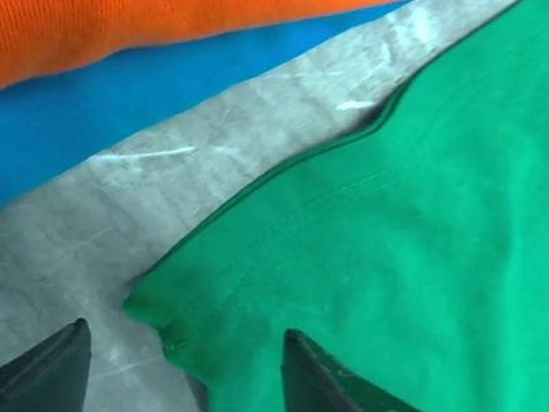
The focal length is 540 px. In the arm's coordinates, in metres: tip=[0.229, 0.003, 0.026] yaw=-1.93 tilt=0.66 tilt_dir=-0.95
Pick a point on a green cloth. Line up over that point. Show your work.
Green cloth: pixel (456, 247)
Going straight down, the gripper lands at: (164, 314)
Offset right in the image ≈ 0.112 m
Offset up in the image ≈ 0.011 m
Image right, in the arm's axes = (cos(yaw), sin(yaw)) = (cos(-1.93), sin(-1.93)) = (-0.352, -0.936)
Image up, in the arm's axes = (-sin(yaw), cos(yaw)) = (0.936, -0.352)
Move = offset right × image right + offset up × image up = 0.112 × (-0.352, -0.936) + 0.011 × (0.936, -0.352) = (-0.029, -0.109) m
New position = tip + move = (0.229, 0.003) + (-0.029, -0.109) = (0.200, -0.106) m
Length of the move = √((-0.029)² + (-0.109)²) = 0.113 m
Lined up already (within 0.02 m)? 0.113 ≥ 0.02, so no
